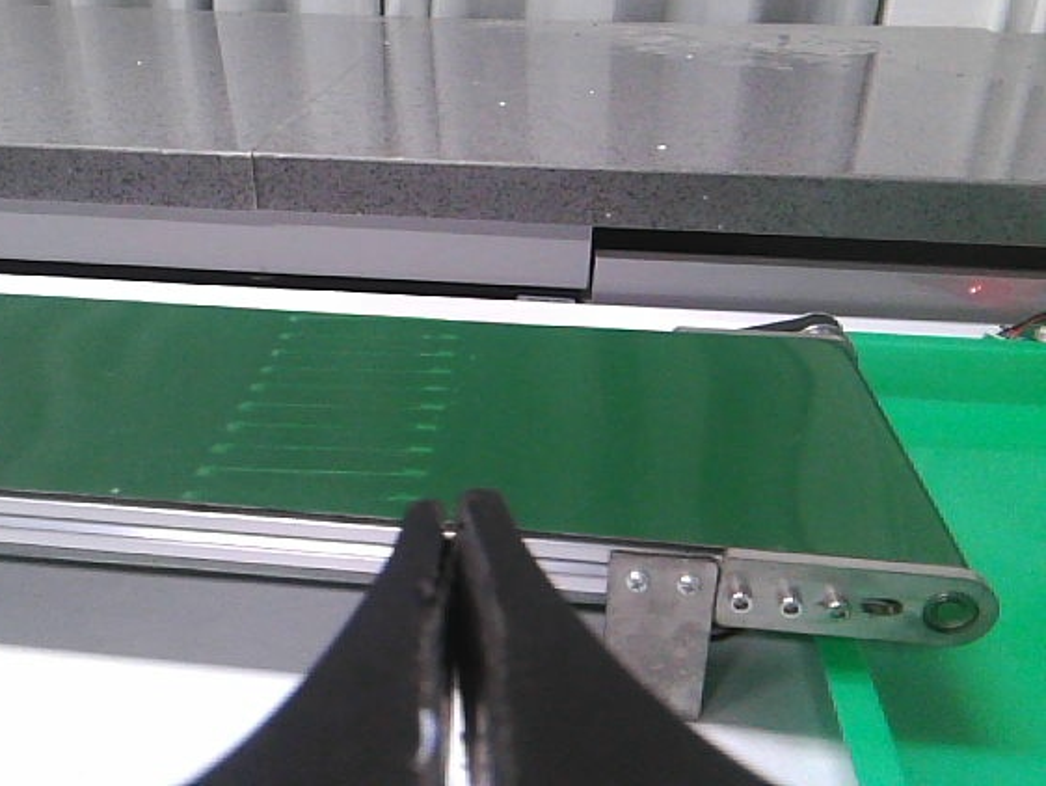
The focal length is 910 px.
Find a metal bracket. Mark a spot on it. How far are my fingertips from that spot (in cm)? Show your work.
Where the fingertips would meet: pixel (467, 569), depth ≈ 11.7 cm
Metal bracket: pixel (659, 591), depth ≈ 29.6 cm
Ahead = object depth - fingertip depth = 29.6 - 11.7 = 17.9 cm
Right of the fingertips ≈ 6.6 cm
Down from the fingertips ≈ 5.6 cm
Distance = √(ahead² + right² + down²) = √(17.9² + 6.6² + 5.6²) = 19.9 cm
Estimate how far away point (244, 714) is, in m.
0.323
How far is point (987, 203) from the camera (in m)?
0.551
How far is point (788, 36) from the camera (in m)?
1.006
